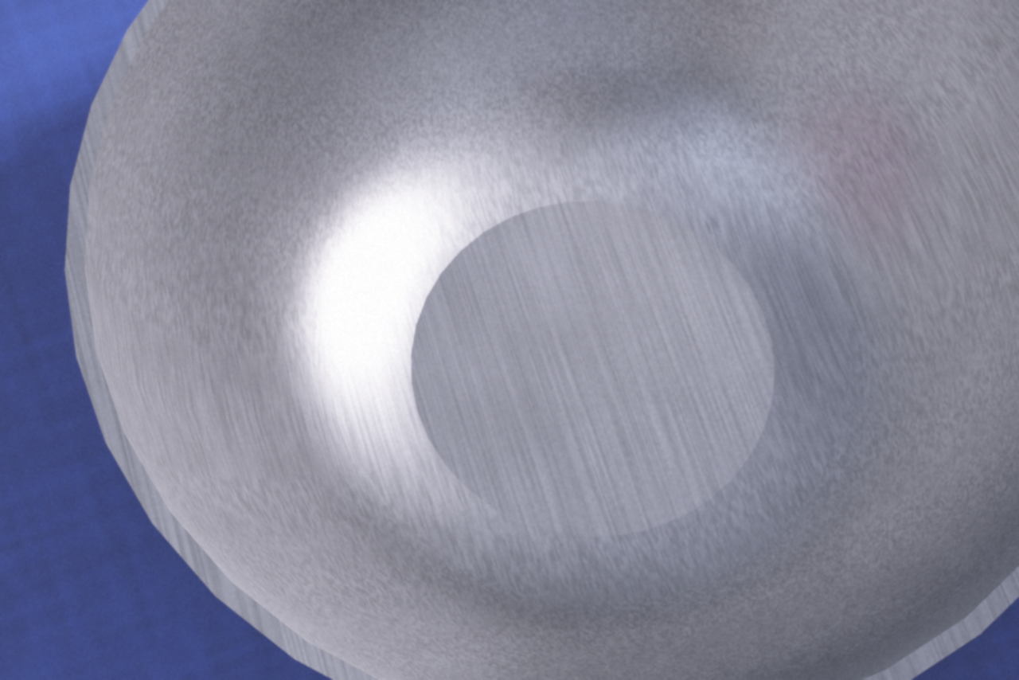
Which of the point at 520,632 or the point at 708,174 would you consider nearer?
the point at 520,632

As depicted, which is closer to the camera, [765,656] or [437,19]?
[765,656]

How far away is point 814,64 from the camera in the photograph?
348 millimetres

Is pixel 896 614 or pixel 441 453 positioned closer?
pixel 896 614

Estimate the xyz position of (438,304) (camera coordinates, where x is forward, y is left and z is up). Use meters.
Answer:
(0.352, 0.013, 0.007)

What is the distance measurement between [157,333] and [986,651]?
155mm

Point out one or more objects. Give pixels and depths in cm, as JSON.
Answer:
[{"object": "bowl", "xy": [566, 327], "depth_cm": 35.0}]

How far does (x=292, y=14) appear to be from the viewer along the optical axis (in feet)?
1.096

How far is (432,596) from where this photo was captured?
31.9 centimetres

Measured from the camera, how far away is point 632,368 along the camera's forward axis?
347 mm

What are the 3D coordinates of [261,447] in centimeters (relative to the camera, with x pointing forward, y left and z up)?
(32.1, 4.3, -1.8)

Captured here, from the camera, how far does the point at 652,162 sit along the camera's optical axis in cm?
36.2

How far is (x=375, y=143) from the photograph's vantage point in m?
0.353

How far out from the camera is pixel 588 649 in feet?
1.029

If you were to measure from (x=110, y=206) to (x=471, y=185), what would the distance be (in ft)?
0.271

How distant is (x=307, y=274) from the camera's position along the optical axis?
0.344m

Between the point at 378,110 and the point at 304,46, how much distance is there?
0.021m

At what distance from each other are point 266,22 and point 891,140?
116 millimetres
